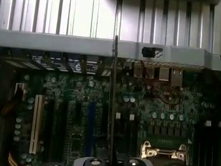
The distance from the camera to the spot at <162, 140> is 37.9 cm.
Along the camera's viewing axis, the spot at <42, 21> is 38.8 cm out.
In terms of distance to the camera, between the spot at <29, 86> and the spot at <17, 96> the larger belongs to the spot at <29, 86>.
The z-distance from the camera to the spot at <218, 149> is 38.6 cm.
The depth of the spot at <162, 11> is 41.4 cm.
